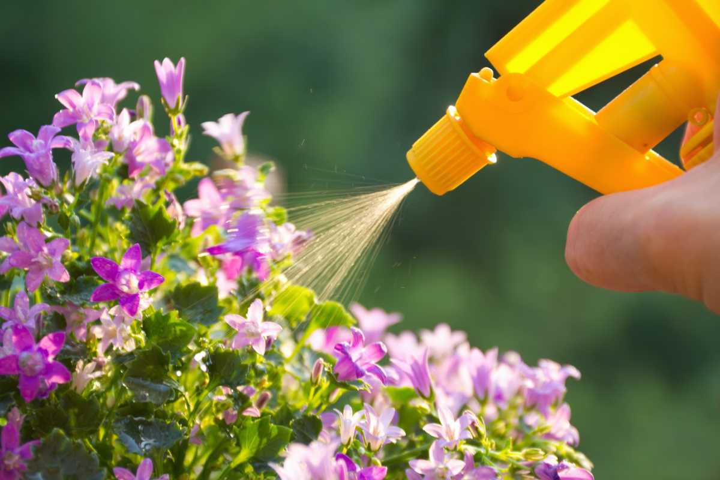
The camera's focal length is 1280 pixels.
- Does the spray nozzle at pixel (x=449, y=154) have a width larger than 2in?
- no
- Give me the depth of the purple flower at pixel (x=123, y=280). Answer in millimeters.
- 372mm or so.
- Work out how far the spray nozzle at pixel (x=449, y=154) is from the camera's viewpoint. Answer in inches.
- Maybe 16.8in.
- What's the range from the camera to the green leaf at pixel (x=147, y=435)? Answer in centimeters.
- Roughly 36.5cm.
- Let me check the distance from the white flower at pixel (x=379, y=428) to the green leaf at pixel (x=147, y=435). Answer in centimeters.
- Somewhere around 7.0cm.
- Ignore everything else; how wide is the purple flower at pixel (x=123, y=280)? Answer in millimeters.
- I'd say 20mm.
